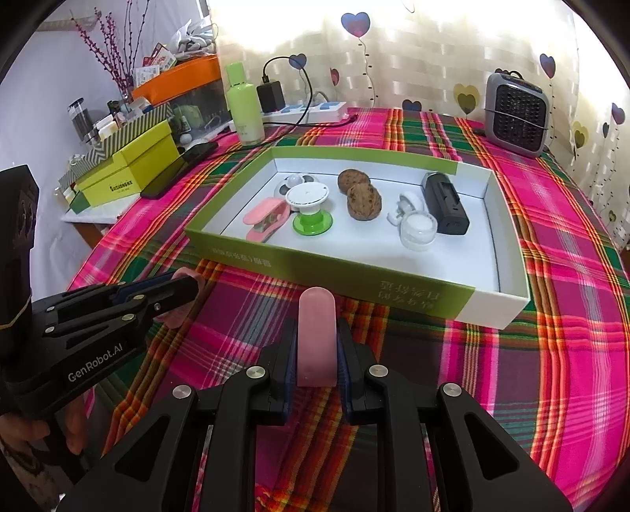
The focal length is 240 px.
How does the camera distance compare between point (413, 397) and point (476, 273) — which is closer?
point (413, 397)

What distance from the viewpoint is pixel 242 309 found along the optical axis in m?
0.160

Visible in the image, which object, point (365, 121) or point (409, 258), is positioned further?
point (365, 121)

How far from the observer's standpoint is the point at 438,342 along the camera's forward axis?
0.398 ft

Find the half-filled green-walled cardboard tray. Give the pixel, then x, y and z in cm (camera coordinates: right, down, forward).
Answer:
(327, 272), at (0.8, 0.5, 13.8)

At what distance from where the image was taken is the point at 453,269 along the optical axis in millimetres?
150

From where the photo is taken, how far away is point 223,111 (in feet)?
1.740

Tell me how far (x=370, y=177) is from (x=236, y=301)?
6.89 inches

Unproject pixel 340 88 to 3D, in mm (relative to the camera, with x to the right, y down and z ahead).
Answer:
(62, -404, 447)

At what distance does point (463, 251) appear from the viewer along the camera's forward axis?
15.8 centimetres

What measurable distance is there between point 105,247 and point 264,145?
0.300 m

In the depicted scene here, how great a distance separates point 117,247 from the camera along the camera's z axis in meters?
0.250

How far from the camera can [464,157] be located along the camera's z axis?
25.2 centimetres

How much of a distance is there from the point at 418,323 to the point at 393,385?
0.236 feet

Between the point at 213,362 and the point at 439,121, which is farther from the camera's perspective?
the point at 439,121

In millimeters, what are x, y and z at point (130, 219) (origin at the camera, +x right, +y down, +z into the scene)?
(-281, -69, 290)

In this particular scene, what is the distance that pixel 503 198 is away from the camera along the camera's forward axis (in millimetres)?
143

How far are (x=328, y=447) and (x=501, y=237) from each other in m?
0.181
